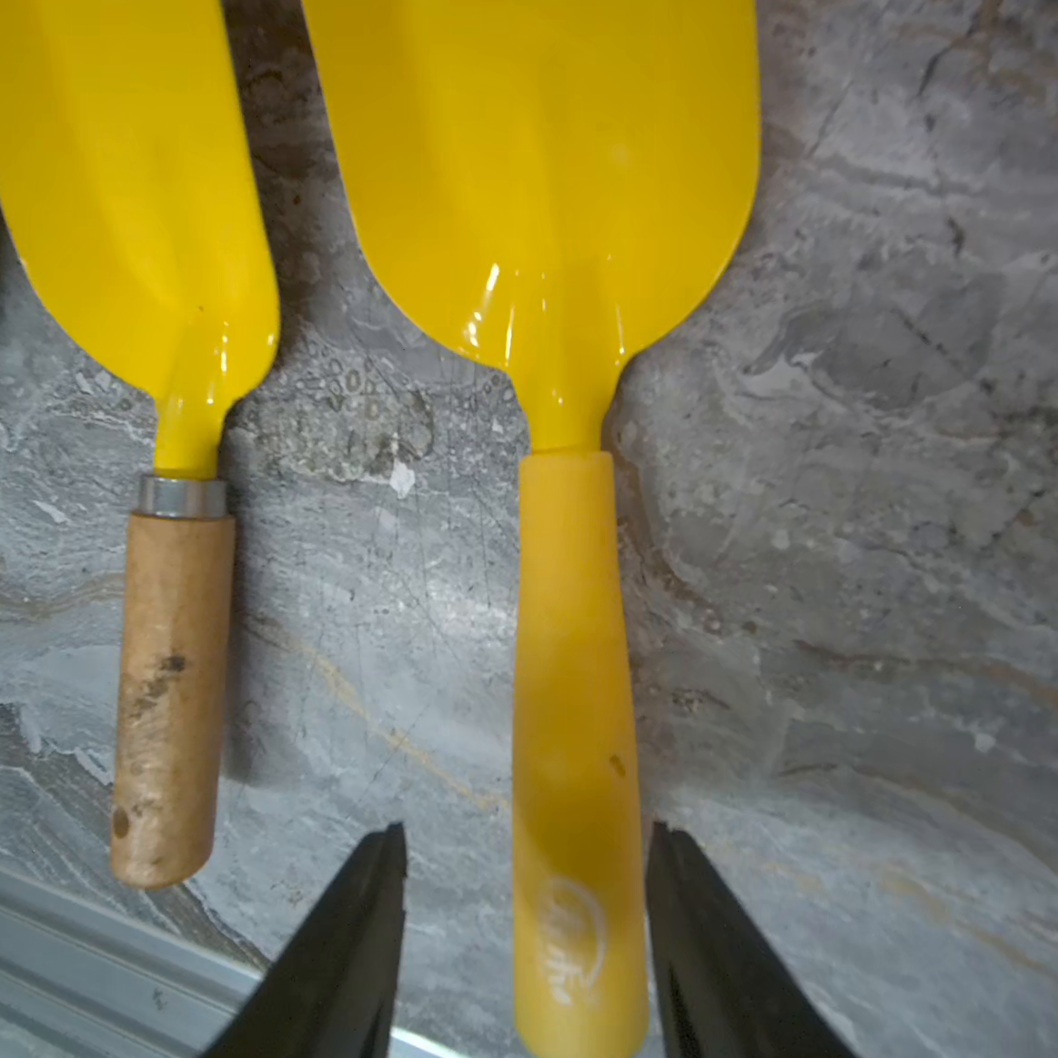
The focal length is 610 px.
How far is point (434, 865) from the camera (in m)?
0.153
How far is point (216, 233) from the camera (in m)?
0.130
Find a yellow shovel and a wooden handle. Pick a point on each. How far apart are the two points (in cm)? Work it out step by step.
Yellow shovel: at (96, 70), depth: about 12.6 cm
Wooden handle: at (181, 551), depth: about 13.6 cm
Difference across the image: about 9.4 cm
Depth difference = 13.6 - 12.6 = 1.0 cm
Total distance = sqrt(difference across the image^2 + depth difference^2) = sqrt(9.4^2 + 1.0^2) = 9.5 cm
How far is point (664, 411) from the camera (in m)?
0.114
